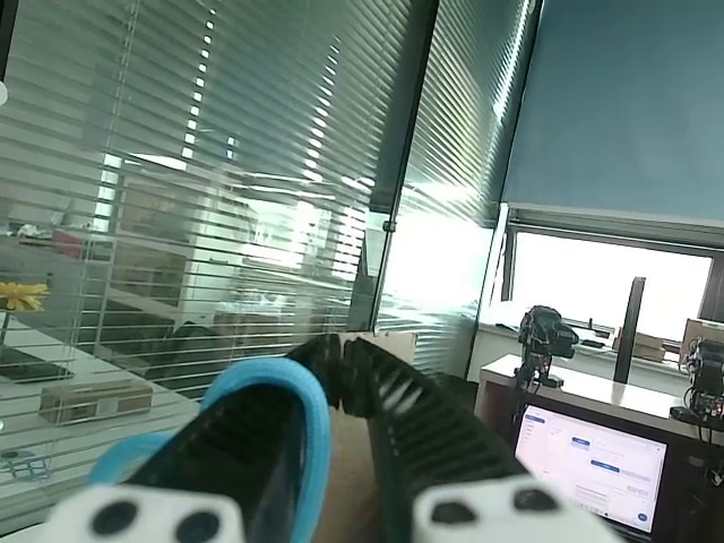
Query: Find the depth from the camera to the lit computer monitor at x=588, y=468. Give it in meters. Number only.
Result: 1.44
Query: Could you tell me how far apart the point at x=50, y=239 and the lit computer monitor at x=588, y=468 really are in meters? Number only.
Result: 1.42
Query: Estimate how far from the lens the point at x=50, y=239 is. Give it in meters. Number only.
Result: 0.76
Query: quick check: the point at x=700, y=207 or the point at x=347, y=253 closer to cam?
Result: point at x=347, y=253
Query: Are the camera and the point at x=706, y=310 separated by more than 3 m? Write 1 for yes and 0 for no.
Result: 0
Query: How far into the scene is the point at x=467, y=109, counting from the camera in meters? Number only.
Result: 2.06
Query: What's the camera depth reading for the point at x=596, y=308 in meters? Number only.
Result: 2.53
